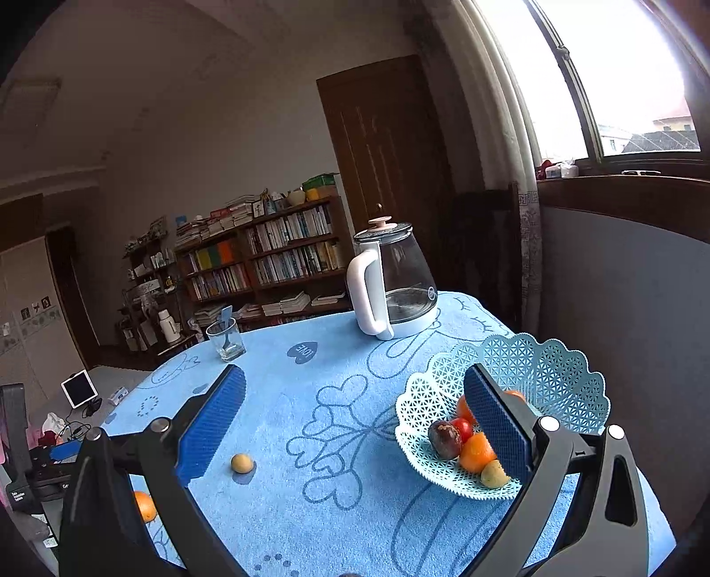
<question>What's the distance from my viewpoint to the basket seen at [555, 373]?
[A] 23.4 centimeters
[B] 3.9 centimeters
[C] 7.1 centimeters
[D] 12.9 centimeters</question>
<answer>[A]</answer>
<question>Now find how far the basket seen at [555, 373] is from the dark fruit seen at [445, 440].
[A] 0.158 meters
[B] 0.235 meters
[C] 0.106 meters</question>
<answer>[A]</answer>
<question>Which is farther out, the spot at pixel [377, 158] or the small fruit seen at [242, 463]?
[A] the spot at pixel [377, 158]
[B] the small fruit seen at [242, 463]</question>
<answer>[A]</answer>
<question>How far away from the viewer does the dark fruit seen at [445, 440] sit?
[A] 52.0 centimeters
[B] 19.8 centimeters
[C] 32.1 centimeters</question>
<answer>[B]</answer>
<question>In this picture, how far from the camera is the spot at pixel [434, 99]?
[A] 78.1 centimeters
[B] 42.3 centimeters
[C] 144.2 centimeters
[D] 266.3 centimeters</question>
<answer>[C]</answer>
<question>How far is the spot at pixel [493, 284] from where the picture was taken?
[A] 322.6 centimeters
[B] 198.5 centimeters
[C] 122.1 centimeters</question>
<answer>[C]</answer>
